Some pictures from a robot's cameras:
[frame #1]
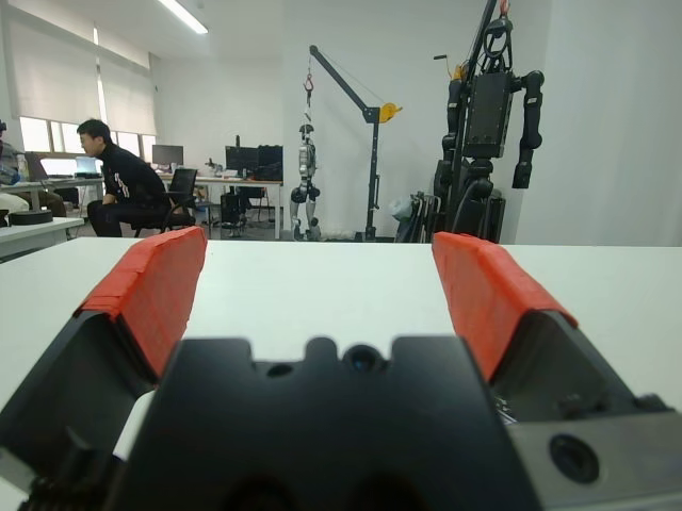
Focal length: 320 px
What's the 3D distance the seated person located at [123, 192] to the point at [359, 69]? ~7.2 feet
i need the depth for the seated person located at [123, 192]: ~7.9 feet
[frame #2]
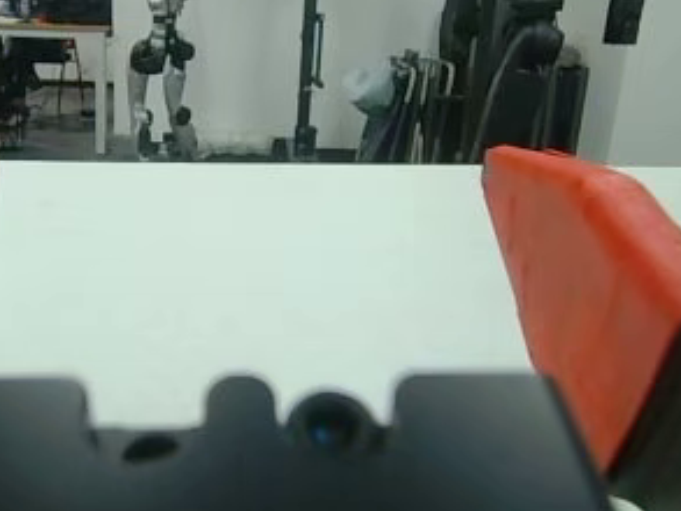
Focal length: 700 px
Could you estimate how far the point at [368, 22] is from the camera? ~10.0 feet
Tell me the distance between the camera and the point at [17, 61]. ~10.8 feet
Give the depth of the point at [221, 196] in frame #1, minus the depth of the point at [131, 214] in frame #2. 10.3 feet
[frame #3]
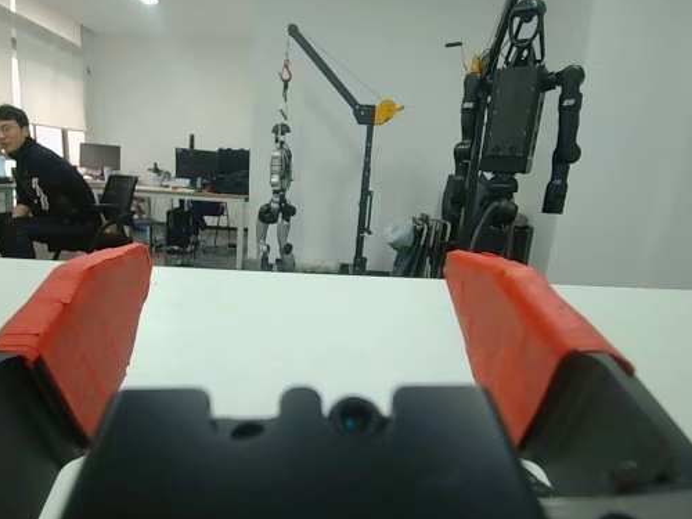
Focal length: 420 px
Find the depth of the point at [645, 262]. ~9.0 feet
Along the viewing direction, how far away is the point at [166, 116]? ~13.4 feet
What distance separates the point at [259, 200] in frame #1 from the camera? ~12.3 feet
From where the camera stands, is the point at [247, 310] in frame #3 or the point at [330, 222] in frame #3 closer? the point at [247, 310] in frame #3
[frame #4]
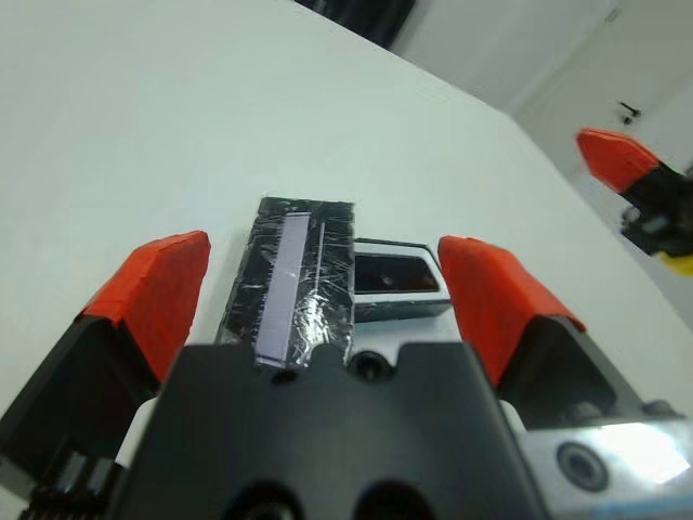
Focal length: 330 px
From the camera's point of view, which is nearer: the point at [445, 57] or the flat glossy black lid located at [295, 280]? the flat glossy black lid located at [295, 280]
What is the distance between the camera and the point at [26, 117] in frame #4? ~0.6 feet
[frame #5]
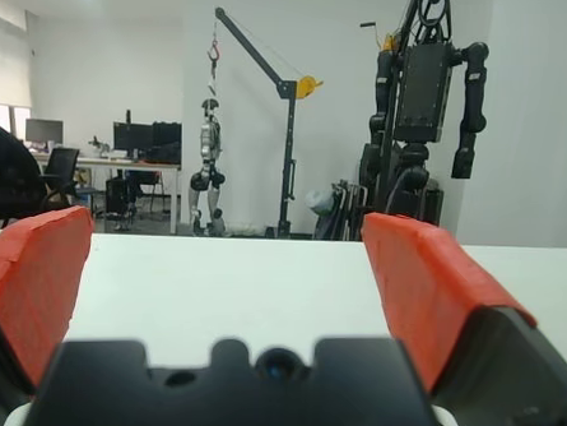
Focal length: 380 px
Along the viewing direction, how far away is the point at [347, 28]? ~9.9 feet
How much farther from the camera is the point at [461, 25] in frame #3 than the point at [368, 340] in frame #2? 8.6 feet
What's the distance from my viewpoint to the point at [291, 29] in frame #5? ~9.9 feet
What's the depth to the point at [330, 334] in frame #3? ~1.4 feet
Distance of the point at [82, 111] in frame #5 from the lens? ~13.3 feet
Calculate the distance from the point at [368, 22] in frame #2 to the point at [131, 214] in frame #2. ~9.0 feet
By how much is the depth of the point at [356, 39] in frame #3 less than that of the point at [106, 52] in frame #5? 3.3 feet
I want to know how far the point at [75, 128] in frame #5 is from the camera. ~13.4 feet
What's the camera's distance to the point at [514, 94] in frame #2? ~6.8 feet
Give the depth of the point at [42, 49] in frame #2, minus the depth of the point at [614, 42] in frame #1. 4.0 feet
